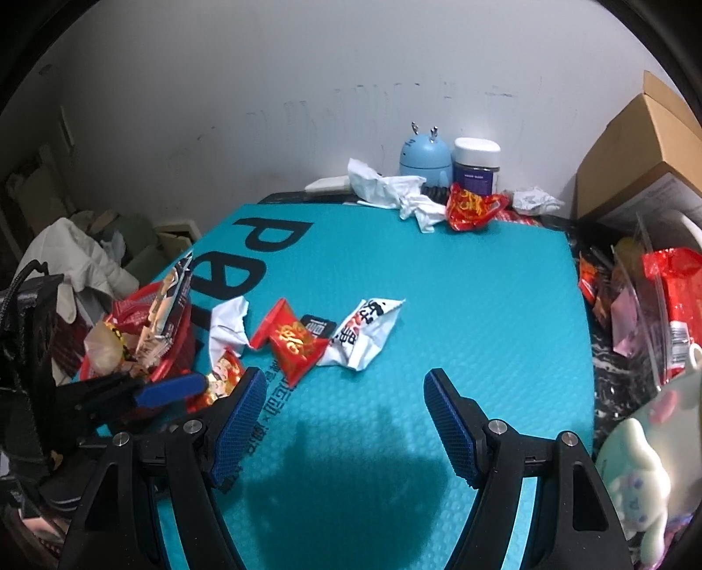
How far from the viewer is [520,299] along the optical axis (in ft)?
0.73

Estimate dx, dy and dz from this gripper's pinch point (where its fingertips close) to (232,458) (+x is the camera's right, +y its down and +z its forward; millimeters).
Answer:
(-37, 14, -59)

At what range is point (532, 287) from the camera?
0.743ft

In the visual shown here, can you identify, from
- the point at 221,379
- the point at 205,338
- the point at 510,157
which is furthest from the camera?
the point at 510,157

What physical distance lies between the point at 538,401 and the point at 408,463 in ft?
0.34

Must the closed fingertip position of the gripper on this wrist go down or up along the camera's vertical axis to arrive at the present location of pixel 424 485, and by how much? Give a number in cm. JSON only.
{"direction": "down", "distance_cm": 8.3}

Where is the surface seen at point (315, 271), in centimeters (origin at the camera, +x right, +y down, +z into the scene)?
(-3.6, -3.3, 31.4)

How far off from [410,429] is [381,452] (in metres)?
0.03

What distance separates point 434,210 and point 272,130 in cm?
38.3

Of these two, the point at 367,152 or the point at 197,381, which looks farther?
the point at 367,152

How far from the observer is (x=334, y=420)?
7.35 inches

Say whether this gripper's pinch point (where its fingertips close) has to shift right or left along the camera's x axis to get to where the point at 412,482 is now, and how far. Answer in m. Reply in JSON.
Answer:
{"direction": "right", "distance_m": 0.042}

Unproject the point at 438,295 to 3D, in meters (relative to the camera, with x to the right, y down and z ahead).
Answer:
(0.089, -0.004, 0.252)

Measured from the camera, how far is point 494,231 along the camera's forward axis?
30.3 centimetres

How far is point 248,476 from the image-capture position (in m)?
0.16

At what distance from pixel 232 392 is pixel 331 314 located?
0.17 metres

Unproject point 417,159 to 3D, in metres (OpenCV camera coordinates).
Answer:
(0.100, -0.197, 0.336)

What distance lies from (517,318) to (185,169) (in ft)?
2.89

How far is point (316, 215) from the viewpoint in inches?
16.29

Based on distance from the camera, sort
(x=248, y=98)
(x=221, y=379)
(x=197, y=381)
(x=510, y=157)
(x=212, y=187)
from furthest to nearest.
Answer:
(x=212, y=187) > (x=248, y=98) > (x=510, y=157) > (x=221, y=379) > (x=197, y=381)

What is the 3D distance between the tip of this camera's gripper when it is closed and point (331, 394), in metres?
0.08

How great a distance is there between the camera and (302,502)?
144 mm

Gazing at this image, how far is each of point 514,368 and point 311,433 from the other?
0.17m

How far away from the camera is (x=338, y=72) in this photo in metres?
0.33

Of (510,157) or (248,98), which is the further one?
(248,98)

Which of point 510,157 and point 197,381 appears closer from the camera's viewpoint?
point 197,381

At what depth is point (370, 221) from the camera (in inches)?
14.41
